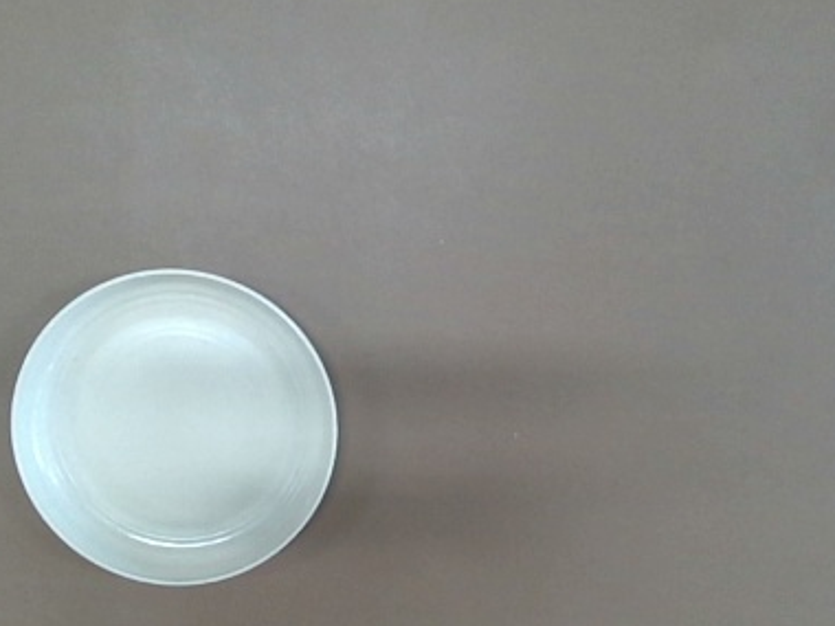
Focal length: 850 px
1. Can you tell how far the beige plate is from the camera? (Unit: millimeters)
540 millimeters
2. Before the grasp: does the beige plate fit within a 490 millimeters grip aperture?
yep
